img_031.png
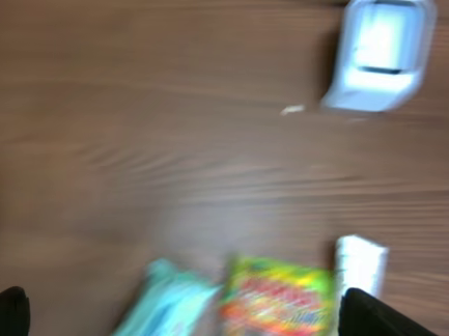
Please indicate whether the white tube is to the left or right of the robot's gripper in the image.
right

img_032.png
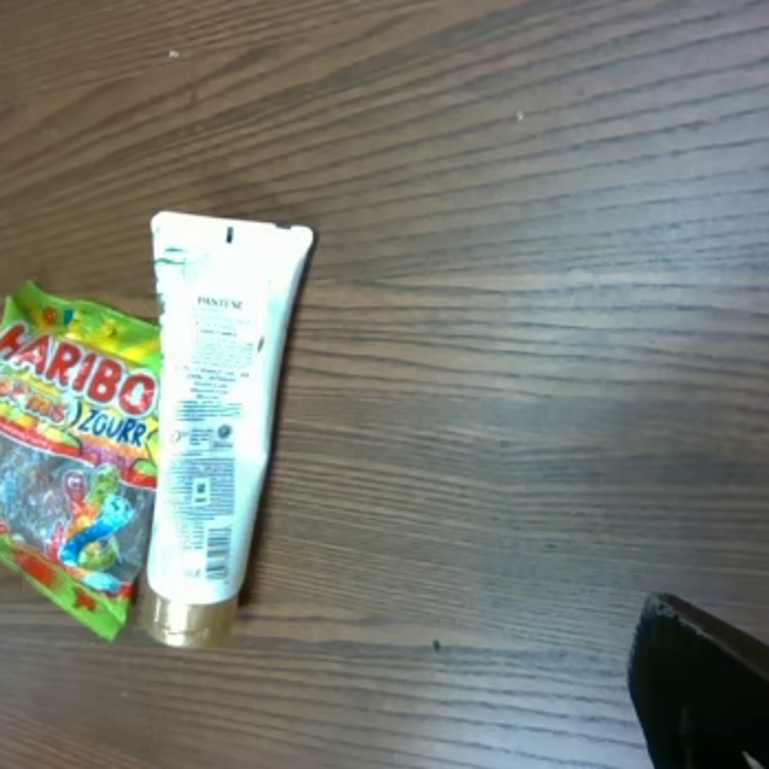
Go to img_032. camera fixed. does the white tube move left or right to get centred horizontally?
right

